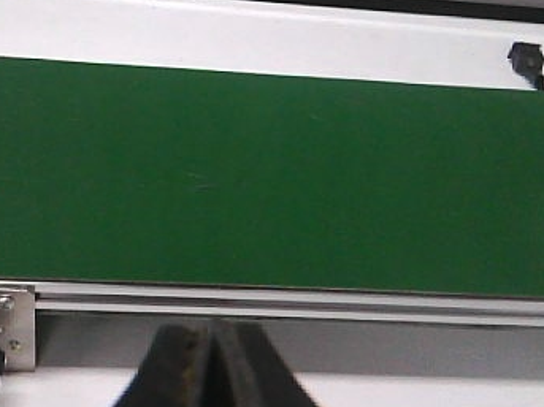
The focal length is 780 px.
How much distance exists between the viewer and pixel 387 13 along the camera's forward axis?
2.062 ft

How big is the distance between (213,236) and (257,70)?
0.226 meters

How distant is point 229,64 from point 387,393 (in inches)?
10.36

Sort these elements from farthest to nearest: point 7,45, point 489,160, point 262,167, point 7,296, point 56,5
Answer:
point 56,5 > point 7,45 > point 489,160 > point 262,167 > point 7,296

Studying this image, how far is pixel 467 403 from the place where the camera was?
40.4 cm

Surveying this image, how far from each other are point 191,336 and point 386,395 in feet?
1.020

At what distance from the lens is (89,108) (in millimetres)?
397

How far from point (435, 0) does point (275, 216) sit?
1.103 feet

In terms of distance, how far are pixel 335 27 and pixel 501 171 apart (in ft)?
0.755

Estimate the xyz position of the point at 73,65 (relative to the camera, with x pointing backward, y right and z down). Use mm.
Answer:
(-417, -108, -75)

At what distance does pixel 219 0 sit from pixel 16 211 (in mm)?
313

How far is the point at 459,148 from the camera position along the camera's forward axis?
42.7 cm

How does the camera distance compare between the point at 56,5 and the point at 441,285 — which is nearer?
the point at 441,285

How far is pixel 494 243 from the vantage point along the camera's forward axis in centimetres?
38.4

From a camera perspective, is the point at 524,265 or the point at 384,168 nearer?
the point at 524,265

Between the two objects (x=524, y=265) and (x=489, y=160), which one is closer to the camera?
(x=524, y=265)

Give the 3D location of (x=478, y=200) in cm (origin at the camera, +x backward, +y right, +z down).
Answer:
(-40.2, 10.3, -0.2)

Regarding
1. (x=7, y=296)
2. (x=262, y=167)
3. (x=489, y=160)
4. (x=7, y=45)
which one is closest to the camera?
(x=7, y=296)

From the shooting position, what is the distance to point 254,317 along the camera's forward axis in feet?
1.163

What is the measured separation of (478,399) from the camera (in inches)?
16.02

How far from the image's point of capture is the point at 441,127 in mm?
435

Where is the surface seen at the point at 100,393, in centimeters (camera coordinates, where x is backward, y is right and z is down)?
(-36.8, -8.2, 9.1)

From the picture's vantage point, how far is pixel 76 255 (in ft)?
1.095
